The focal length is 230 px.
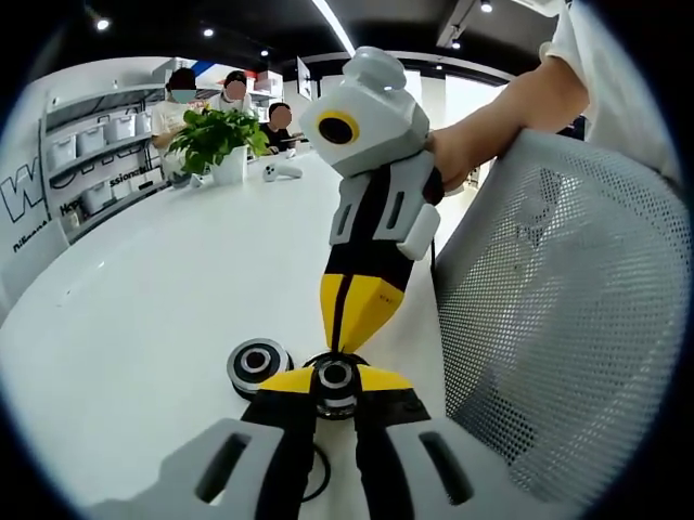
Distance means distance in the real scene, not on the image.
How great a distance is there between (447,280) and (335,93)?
199mm

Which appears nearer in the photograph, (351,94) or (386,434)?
(386,434)

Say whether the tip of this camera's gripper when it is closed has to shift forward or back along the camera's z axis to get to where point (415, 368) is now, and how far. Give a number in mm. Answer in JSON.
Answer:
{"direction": "forward", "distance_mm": 26}

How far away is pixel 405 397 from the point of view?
0.251ft

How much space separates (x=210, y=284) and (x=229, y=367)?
0.133 meters

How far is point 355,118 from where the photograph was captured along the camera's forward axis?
11.8 centimetres

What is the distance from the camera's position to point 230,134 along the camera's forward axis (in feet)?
1.901

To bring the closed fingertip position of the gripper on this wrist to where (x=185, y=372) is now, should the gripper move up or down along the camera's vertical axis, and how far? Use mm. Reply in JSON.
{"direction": "down", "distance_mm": 24}

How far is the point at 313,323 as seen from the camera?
0.182 metres

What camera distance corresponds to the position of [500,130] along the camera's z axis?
0.517ft

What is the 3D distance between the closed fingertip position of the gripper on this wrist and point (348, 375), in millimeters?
8

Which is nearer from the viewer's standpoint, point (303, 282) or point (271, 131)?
point (303, 282)

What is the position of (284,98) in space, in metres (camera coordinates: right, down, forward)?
(-1.385, -3.990, 4.294)

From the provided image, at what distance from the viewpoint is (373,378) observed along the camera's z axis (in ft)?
0.316

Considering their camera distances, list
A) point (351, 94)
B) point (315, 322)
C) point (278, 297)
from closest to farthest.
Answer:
point (351, 94), point (315, 322), point (278, 297)

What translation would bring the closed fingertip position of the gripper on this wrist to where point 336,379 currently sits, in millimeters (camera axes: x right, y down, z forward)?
(-7, 8, 5)

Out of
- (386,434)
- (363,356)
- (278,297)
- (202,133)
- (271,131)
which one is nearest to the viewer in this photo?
(386,434)

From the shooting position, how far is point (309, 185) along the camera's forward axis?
575 millimetres

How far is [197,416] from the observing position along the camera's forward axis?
0.103 m

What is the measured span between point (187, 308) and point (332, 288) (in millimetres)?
160

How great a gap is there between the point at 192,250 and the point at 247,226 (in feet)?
0.336

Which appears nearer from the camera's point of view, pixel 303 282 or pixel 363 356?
pixel 363 356

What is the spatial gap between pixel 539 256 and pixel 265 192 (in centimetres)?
58.1

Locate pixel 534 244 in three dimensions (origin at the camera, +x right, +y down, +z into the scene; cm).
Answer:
(14.6, -1.6, 12.9)

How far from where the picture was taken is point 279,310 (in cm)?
19.4

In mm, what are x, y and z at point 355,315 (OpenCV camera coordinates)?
(7, 30, 130)

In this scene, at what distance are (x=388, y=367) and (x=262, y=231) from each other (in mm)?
275
